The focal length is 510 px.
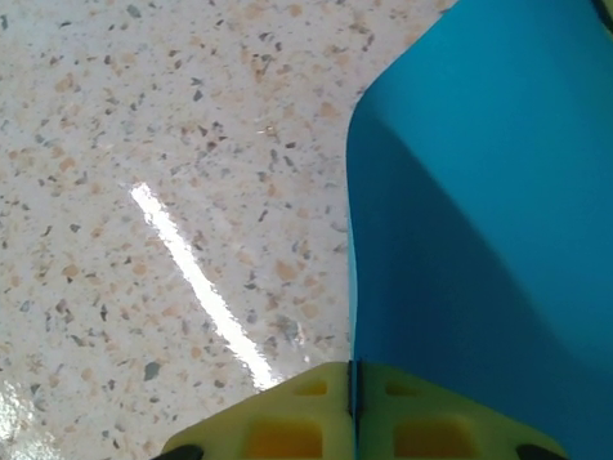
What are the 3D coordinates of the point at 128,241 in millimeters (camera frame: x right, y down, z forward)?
(-44, 3, 128)

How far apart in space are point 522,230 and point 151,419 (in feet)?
0.314

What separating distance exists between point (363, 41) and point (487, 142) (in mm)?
38

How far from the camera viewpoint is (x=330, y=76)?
116 millimetres

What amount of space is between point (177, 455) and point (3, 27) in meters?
0.130

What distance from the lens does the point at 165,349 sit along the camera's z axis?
4.92 inches

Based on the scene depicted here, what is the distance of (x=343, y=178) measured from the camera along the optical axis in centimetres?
11.5

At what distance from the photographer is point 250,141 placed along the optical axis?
121 mm

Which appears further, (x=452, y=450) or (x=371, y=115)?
(x=371, y=115)

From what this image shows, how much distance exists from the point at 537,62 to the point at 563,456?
74 mm

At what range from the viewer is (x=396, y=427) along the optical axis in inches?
2.75

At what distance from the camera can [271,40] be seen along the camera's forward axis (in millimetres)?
120

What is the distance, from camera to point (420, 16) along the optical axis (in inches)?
4.36

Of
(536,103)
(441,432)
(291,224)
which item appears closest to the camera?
(441,432)

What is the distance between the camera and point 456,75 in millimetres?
103

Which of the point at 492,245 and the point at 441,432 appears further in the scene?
the point at 492,245

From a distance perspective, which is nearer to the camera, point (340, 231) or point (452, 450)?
point (452, 450)

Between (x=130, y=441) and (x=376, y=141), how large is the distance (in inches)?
3.63

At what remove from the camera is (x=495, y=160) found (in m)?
0.099

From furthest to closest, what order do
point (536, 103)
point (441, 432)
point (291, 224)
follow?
point (291, 224) > point (536, 103) > point (441, 432)

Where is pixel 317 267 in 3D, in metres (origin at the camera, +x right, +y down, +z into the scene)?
(0.003, 0.008, 0.116)

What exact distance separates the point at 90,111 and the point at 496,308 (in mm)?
109

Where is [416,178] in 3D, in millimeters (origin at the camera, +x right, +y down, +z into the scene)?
(23, -11, 104)
